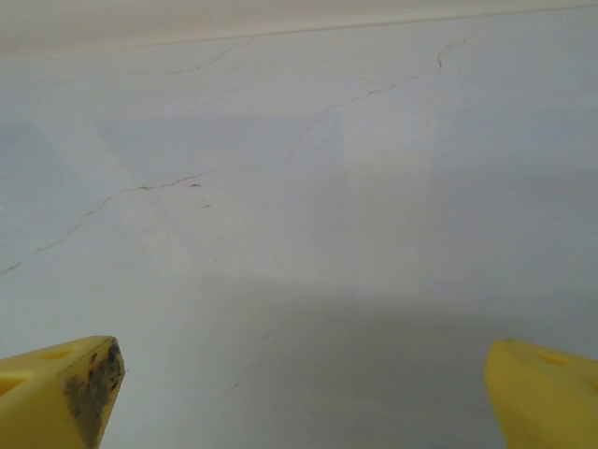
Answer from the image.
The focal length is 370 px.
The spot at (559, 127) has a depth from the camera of 23.0 cm.
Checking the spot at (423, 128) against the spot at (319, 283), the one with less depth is the spot at (319, 283).
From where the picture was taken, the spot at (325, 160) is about 24.8 cm away.
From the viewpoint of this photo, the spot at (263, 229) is 22.0 cm away.
